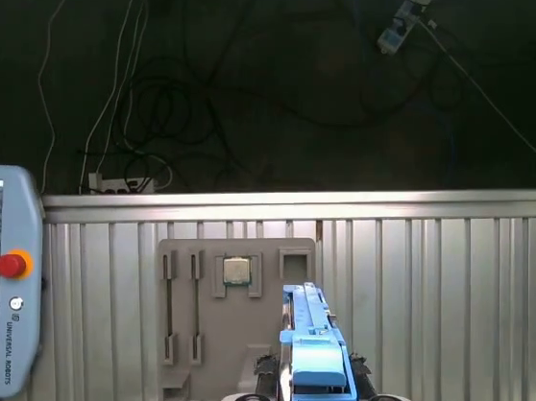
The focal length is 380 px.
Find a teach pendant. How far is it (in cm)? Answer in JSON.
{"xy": [4, 282], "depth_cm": 47.3}
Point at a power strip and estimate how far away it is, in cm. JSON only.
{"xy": [120, 181], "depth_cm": 134.5}
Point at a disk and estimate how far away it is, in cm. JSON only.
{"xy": [313, 362], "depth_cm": 13.1}
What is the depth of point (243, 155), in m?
1.324
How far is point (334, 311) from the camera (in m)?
0.511
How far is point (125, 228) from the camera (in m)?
0.507
